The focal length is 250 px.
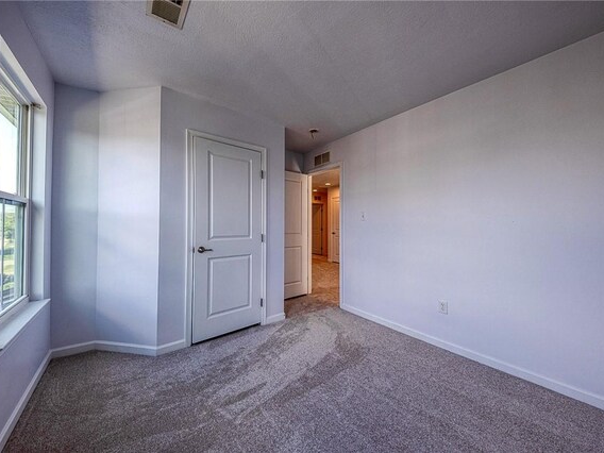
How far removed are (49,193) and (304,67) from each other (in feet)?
7.68

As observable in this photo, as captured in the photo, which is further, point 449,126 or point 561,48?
point 449,126

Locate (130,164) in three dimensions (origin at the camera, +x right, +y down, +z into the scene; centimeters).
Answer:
(-158, -57, 227)

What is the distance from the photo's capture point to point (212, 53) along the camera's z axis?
1851mm

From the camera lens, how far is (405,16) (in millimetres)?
1575

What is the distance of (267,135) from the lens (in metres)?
3.05

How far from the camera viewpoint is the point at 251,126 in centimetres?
290

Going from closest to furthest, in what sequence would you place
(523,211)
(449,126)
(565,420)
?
(565,420), (523,211), (449,126)

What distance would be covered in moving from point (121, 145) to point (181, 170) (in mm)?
563

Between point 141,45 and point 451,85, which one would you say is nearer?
point 141,45

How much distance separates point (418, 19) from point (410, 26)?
0.06 meters

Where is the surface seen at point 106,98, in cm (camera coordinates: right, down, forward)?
(-182, -119, 229)

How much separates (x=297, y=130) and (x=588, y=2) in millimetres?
2511

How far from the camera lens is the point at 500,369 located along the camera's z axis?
7.13ft

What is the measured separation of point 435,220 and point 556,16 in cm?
160

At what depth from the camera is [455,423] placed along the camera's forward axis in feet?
5.18

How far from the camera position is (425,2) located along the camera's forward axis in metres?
1.48

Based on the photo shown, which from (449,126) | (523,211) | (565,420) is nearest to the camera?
(565,420)

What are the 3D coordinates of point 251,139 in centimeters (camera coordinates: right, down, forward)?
(-59, -100, 291)

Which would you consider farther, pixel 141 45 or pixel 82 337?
pixel 82 337

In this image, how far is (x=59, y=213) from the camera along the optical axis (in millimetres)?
2115

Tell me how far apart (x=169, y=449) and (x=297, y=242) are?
3.11 metres

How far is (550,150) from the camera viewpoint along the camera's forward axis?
197 centimetres
